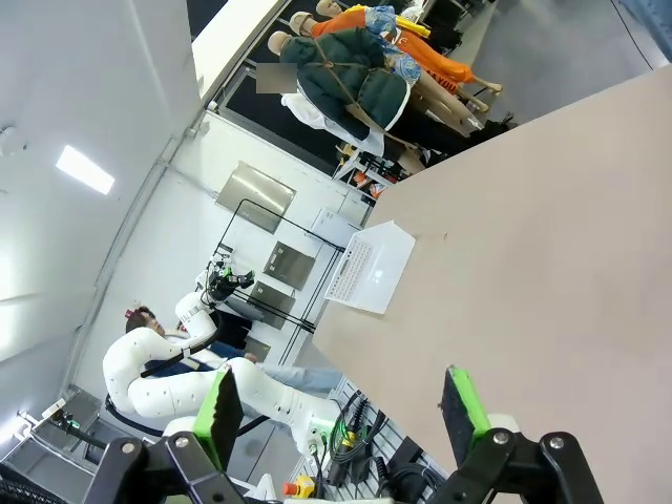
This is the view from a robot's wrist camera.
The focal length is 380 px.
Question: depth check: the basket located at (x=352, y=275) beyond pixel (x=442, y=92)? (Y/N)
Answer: N

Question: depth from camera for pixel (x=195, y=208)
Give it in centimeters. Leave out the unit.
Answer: 415.8

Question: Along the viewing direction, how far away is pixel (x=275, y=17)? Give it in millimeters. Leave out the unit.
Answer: 4348

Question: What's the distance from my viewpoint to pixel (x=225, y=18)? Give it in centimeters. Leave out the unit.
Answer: 399.1

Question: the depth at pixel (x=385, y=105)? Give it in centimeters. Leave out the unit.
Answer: 201.7

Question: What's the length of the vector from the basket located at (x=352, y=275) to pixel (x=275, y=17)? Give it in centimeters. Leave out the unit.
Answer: 477.4

